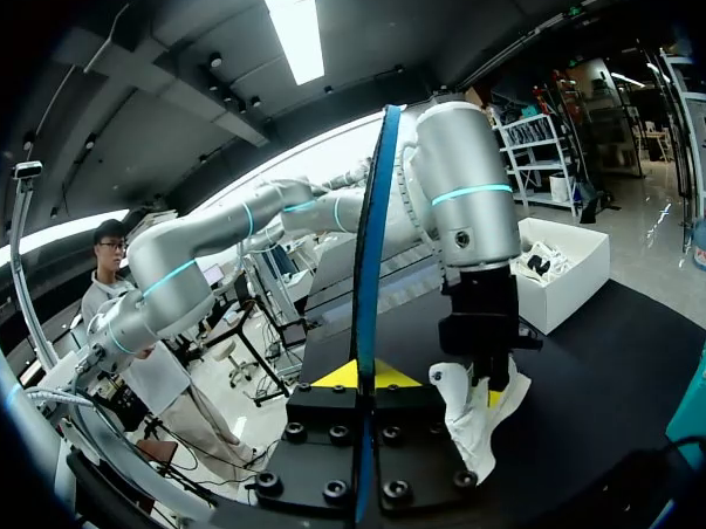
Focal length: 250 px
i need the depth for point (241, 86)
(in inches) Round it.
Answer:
98 in
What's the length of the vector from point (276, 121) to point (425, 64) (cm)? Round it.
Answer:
324 cm
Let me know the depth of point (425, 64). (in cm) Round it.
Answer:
365 cm
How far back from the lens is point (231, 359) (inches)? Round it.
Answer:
95 in
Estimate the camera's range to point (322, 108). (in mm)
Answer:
4061 mm
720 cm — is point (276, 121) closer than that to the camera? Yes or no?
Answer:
Yes
